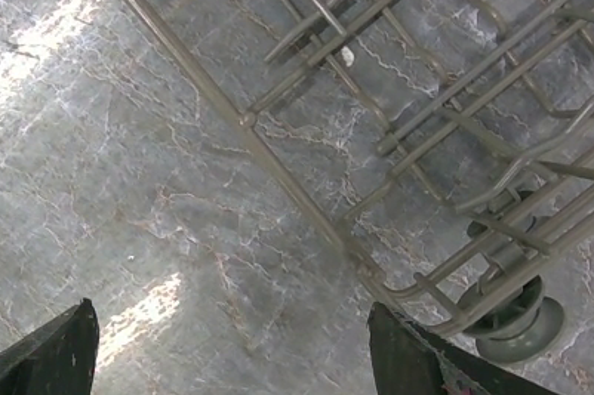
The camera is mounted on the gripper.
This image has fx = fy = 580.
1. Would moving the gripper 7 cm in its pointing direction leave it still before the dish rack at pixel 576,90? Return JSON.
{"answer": true}
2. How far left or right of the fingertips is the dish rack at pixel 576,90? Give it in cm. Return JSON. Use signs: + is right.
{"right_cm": 14.7}
